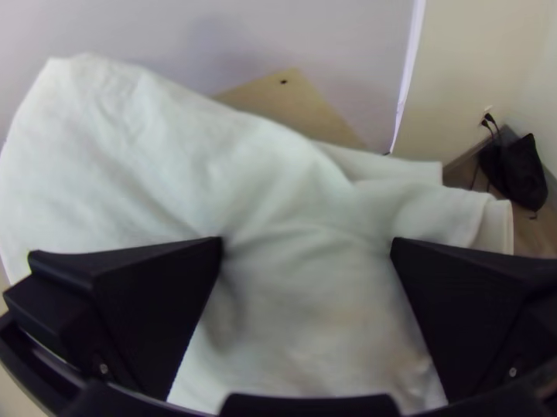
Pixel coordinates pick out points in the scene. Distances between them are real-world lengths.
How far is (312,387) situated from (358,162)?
99 mm

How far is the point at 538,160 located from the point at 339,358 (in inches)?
56.94

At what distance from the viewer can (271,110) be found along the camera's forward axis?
21.2 cm

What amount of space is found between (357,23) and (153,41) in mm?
288

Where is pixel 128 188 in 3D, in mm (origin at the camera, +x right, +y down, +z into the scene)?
(-78, -8, 121)

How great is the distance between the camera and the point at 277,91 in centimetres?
22.3

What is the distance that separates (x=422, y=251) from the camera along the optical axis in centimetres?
7.7

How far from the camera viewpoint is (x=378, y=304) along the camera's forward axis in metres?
0.094

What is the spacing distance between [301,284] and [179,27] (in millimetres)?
298

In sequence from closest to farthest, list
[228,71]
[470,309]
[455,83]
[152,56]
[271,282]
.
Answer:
[470,309]
[271,282]
[152,56]
[228,71]
[455,83]

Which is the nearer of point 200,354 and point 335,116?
point 200,354

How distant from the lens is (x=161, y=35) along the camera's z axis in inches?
9.31

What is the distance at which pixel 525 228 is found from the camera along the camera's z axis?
85.0cm

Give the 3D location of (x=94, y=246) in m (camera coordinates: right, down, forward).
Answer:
(-0.094, 0.022, 0.111)

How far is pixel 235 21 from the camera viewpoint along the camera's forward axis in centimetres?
25.8

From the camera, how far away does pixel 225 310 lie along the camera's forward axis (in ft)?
0.329

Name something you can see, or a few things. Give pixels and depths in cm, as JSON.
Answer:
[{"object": "white cloth", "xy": [287, 201], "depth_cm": 10.8}]
